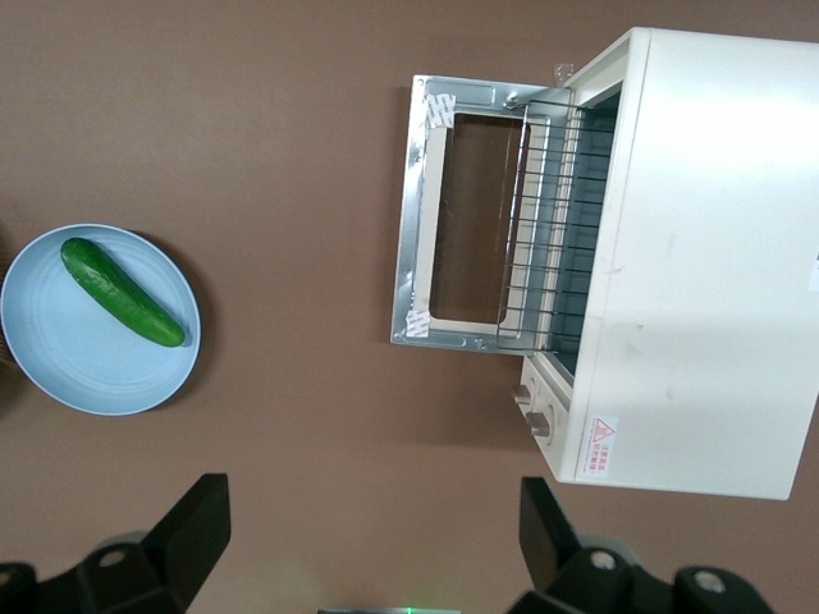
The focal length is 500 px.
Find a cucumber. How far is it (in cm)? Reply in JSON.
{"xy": [90, 265], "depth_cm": 53.5}
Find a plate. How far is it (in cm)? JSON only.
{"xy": [72, 348], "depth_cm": 58.6}
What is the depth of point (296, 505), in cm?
64.5
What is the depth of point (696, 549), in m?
0.67
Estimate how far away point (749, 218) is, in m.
0.37
